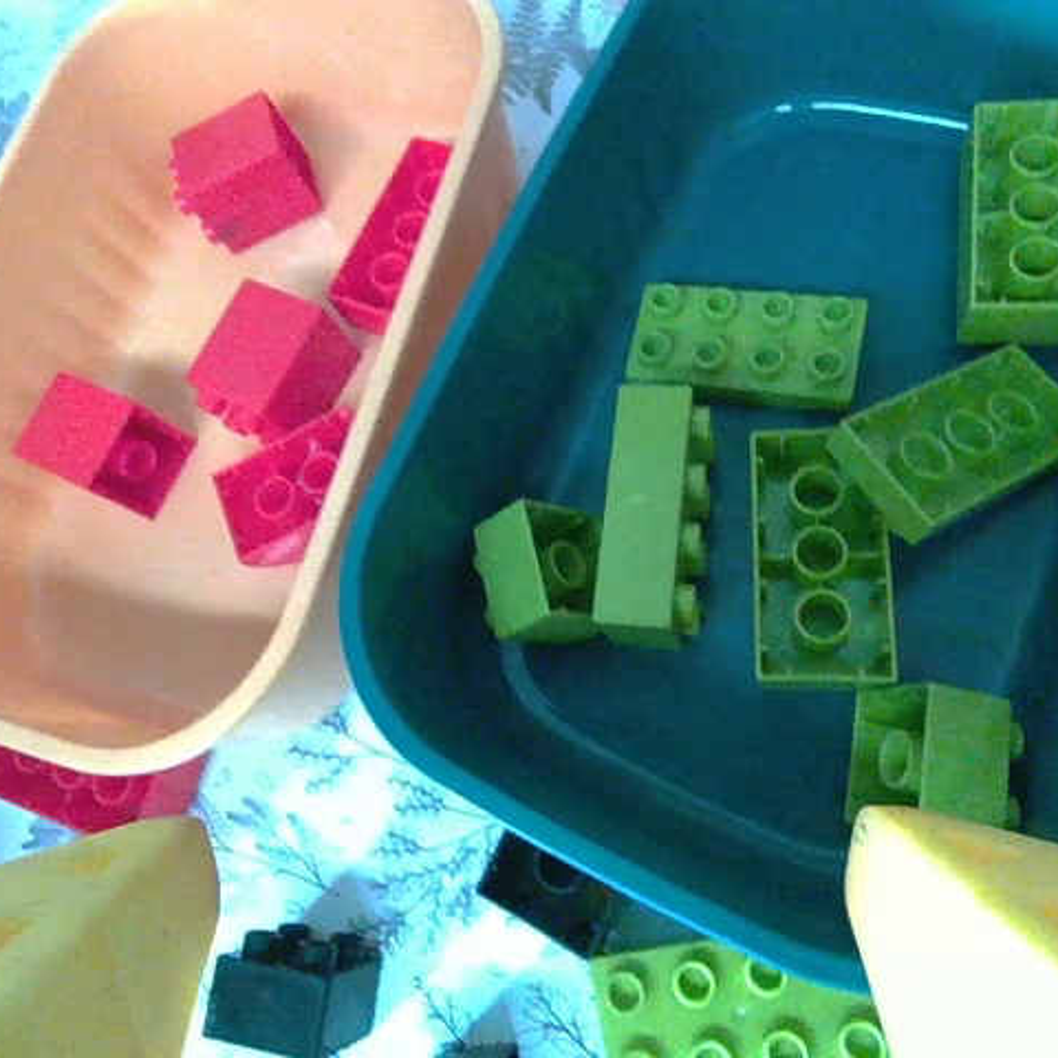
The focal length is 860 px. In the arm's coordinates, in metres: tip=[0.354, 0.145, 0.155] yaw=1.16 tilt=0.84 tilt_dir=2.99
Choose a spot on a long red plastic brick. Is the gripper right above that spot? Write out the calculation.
Long red plastic brick: pixel (87, 803)
Spot straight below the gripper: (637, 855)
Offset right in the picture ≈ -0.165 m
Offset up in the picture ≈ 0.016 m
Picture right, in the arm's axes = (cos(yaw), sin(yaw)) = (cos(1.16), sin(1.16)) = (0.399, 0.917)
Picture up, in the arm's axes = (-sin(yaw), cos(yaw)) = (-0.917, 0.399)
Move = offset right × picture right + offset up × picture up = -0.165 × (0.399, 0.917) + 0.016 × (-0.917, 0.399) = (-0.081, -0.145) m
New position = tip + move = (0.354, 0.145) + (-0.081, -0.145) = (0.273, 0.000) m
Distance to move = √((-0.081)² + (-0.145)²) = 0.166 m
Lined up (within 0.02 m)? 0.166 ≥ 0.02, so no
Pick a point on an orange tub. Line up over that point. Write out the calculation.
Orange tub: pixel (91, 638)
Spot straight below the gripper: (637, 855)
Offset right in the picture ≈ -0.185 m
Offset up in the picture ≈ 0.070 m
Picture right, in the arm's axes = (cos(yaw), sin(yaw)) = (cos(1.16), sin(1.16)) = (0.399, 0.917)
Picture up, in the arm's axes = (-sin(yaw), cos(yaw)) = (-0.917, 0.399)
Move = offset right × picture right + offset up × picture up = -0.185 × (0.399, 0.917) + 0.070 × (-0.917, 0.399) = (-0.138, -0.142) m
New position = tip + move = (0.354, 0.145) + (-0.138, -0.142) = (0.216, 0.003) m
Distance to move = √((-0.138)² + (-0.142)²) = 0.198 m
Already lined up (within 0.02 m)? 0.198 ≥ 0.02, so no
